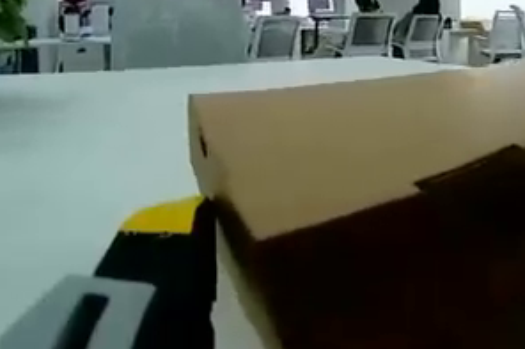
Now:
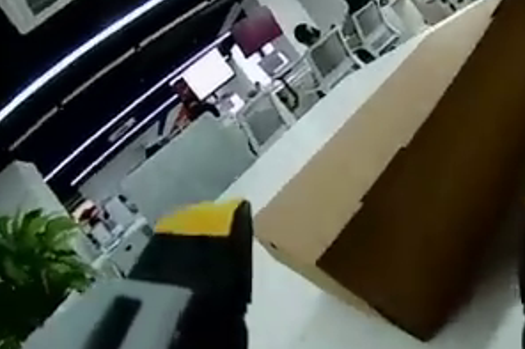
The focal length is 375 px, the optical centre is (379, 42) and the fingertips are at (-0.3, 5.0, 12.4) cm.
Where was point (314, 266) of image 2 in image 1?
[253, 238]
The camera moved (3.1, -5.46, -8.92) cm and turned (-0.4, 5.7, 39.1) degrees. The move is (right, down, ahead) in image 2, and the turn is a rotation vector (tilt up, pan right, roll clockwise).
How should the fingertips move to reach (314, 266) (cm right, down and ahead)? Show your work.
Same point in image 1: (253, 238)
Lens distortion: too large to triangulate
Estimated depth ≈ 15.6 cm
Right of the camera ≈ -3.1 cm
Down from the camera ≈ 10.9 cm
Offset = (right, down, depth) − fingertips = (-3.1, 10.9, 15.6) − (-0.3, 5.0, 12.4) = (-2.8, 5.9, 3.2) cm
Is that point where the fingertips would close? no
